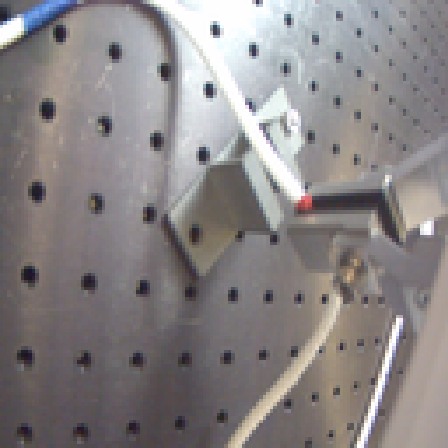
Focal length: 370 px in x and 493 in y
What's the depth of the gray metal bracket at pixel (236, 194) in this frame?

The gray metal bracket at pixel (236, 194) sits 0.165 m from the camera.

